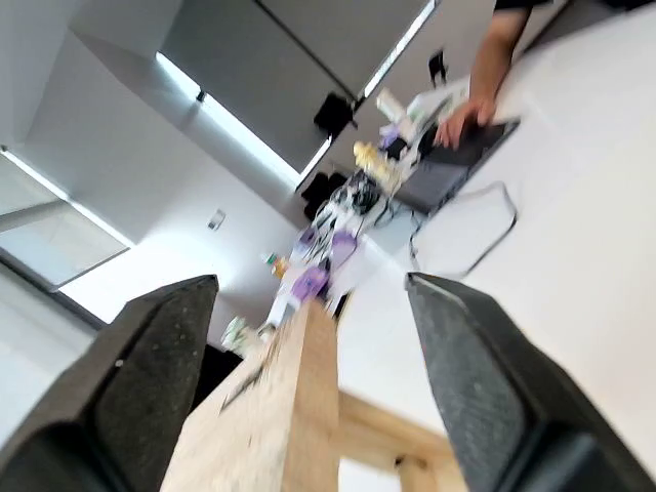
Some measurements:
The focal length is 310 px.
please estimate depth for the spot at pixel (x=482, y=182)
Reply in plain English.
About 54.6 cm from the camera.
Can you estimate how far the spot at pixel (x=466, y=429) is from the spot at pixel (x=394, y=238)? Reply in plain English.
Somewhere around 66.6 cm.
How far away does the spot at pixel (x=453, y=219) sit from the point where this was shot? Reply in plain English.
About 54.7 cm.
I need to know which of the spot at pixel (x=466, y=429) and the spot at pixel (x=394, y=238) is farther from the camera. Reply in plain English.
The spot at pixel (x=394, y=238), by depth.
